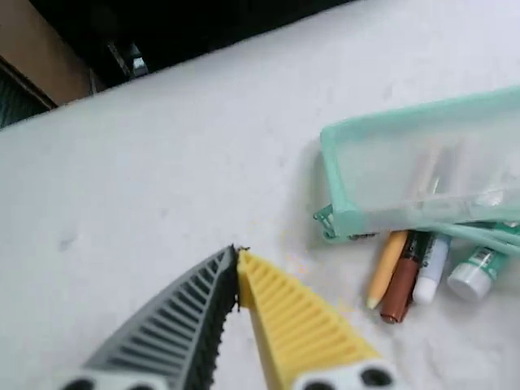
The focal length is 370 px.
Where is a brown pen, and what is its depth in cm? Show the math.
Pixel: (398, 296)
Edge pixels: (388, 322), (423, 232)
Span in the image = √((423 - 388)² + (322 - 232)²) = 97 px
True span ≈ 5.8 cm
Depth = focal length · true span / span in the image = 370 · 5.8 / 97 = 22.1 cm
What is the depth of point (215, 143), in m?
0.31
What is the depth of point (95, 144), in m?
0.34
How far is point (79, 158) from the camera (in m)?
0.34
